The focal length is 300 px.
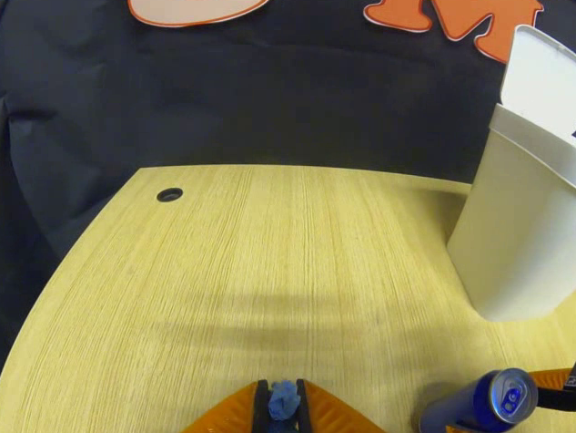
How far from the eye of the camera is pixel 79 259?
0.899 ft

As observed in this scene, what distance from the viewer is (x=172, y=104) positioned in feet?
1.223

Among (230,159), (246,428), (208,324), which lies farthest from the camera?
(230,159)

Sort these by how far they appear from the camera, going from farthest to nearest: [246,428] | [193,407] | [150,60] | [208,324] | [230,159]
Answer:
[230,159], [150,60], [208,324], [193,407], [246,428]

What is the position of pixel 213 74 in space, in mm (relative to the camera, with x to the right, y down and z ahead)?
(-96, -222, 342)

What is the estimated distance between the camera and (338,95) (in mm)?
350

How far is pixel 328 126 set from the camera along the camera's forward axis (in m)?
0.383

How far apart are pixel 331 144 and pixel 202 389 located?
368mm

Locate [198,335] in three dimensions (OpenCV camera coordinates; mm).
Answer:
(-71, 105, 204)

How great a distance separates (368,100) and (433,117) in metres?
0.089

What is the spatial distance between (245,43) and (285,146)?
0.602ft

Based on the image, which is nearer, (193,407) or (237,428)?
(237,428)

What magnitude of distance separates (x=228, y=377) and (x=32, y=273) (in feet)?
1.910

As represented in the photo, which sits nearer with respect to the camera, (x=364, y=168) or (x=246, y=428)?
(x=246, y=428)

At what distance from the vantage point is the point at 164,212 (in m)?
0.346

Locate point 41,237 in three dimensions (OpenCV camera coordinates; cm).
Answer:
(-54.9, 2.3, 48.0)

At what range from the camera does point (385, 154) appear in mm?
391

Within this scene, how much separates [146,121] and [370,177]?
352 millimetres

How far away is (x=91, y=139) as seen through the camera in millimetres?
411

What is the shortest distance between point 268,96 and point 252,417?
1.300ft

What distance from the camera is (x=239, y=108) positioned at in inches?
15.01

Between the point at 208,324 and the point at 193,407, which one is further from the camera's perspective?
the point at 208,324

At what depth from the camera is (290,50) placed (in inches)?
12.64
